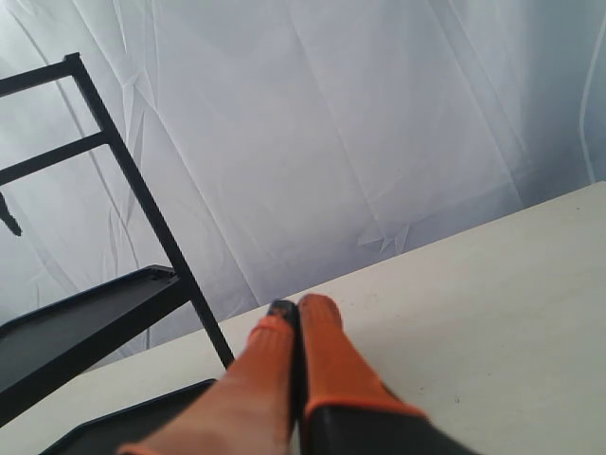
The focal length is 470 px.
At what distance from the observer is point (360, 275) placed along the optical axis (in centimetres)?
71.1

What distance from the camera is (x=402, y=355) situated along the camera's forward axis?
49.9 centimetres

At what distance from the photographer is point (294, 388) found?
95 mm

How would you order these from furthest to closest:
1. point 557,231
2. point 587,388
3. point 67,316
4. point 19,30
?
1. point 19,30
2. point 557,231
3. point 67,316
4. point 587,388

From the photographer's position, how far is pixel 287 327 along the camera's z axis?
0.320ft

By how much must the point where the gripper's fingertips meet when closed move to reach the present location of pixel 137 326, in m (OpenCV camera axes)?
(-0.139, 0.069, 0.280)

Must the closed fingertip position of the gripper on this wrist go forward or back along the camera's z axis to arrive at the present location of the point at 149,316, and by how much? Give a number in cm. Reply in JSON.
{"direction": "forward", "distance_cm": 28.5}

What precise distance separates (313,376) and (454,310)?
0.498 metres

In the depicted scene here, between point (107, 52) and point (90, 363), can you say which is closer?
point (90, 363)

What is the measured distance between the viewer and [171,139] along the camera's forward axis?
74.4 centimetres

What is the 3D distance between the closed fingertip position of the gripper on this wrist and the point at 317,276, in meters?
0.704

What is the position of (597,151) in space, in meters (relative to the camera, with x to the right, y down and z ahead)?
(0.462, -0.089, 0.737)

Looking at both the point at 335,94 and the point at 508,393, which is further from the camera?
the point at 335,94

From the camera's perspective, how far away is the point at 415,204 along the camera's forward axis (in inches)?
30.67

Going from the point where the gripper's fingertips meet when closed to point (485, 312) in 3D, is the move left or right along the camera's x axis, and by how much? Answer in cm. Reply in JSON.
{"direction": "right", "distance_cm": 20.1}

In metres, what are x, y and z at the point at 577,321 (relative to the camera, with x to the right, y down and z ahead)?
(0.262, 0.108, 0.448)

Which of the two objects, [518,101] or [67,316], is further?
[518,101]

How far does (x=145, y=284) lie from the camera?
0.466m

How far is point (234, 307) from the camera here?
2.747 ft

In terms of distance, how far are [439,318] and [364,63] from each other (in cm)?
39.3

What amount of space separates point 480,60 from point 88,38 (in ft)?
1.920

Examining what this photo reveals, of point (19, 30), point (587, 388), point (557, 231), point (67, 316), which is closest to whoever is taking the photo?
point (587, 388)

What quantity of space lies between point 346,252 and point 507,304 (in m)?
0.330

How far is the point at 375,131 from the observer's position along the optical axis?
743 mm

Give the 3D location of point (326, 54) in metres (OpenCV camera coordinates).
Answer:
(0.037, -0.231, 0.707)

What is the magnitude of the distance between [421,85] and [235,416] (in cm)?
71.5

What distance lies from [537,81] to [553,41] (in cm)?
5.8
